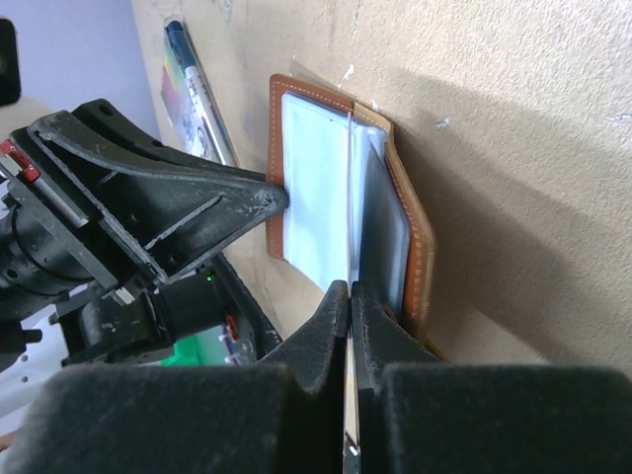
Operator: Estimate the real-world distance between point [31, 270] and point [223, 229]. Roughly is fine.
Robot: 11 centimetres
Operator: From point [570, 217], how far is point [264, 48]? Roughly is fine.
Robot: 19 centimetres
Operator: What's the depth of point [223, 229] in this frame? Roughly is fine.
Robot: 24 centimetres
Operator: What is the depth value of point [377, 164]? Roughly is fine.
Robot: 15 centimetres
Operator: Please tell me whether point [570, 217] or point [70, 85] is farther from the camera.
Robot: point [70, 85]
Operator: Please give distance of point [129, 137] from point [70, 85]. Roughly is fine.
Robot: 41 centimetres
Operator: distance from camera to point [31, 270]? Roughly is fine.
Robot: 25 centimetres
